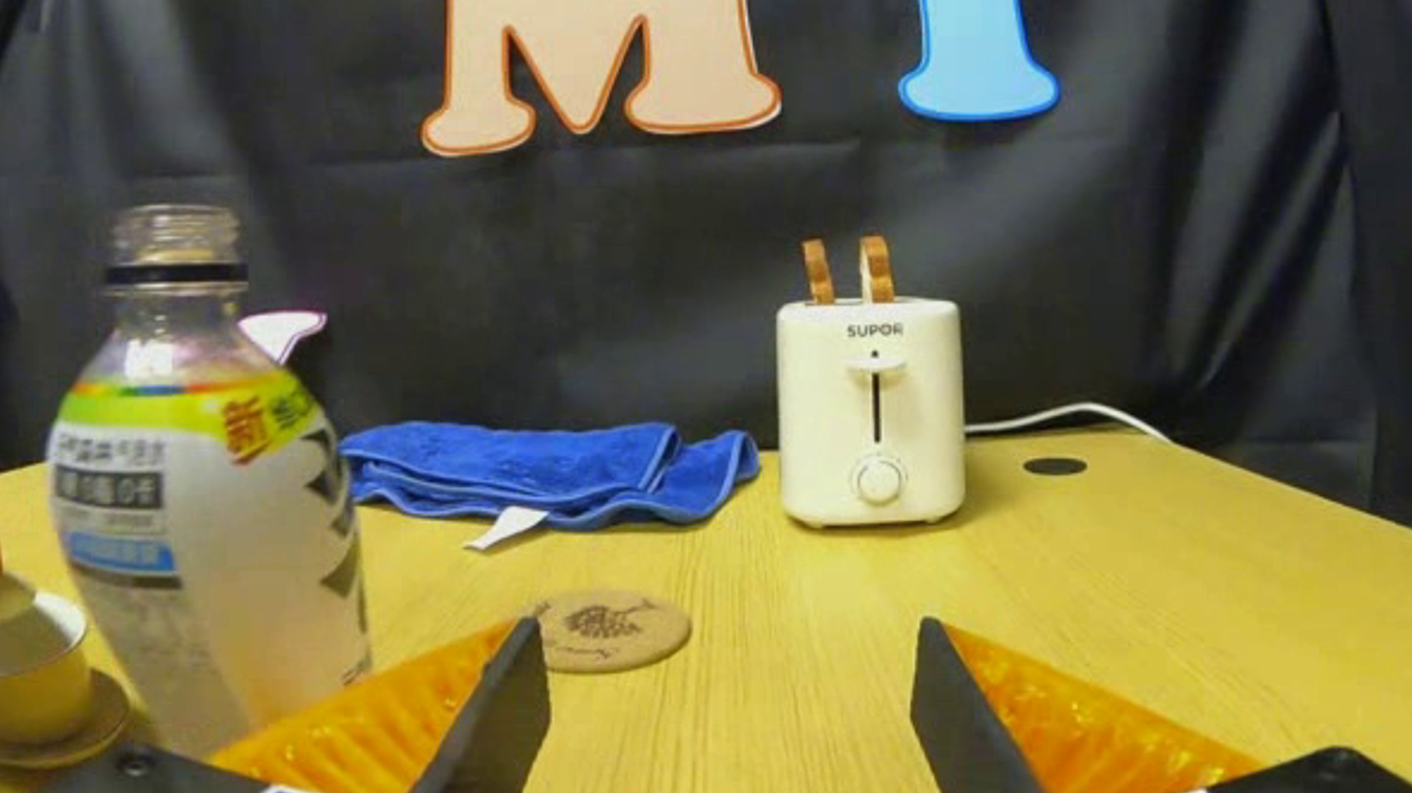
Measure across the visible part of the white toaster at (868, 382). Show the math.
Physical span: about 12.7 cm
Opposite edges: (775, 386), (963, 378)
Apparent span = sqrt((963 - 775)^2 + (386 - 378)^2) = 188 px
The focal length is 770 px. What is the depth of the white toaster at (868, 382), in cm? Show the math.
Distance from the camera = focal length * physical span / apparent span = 770 * 12.7 / 188 = 52.0 cm
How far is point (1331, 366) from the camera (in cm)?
70.5
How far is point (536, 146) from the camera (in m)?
0.751
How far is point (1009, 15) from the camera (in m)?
0.717
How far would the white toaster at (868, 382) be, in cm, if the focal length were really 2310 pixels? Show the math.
Distance from the camera = focal length * physical span / apparent span = 2310 * 12.7 / 188 = 156.0 cm
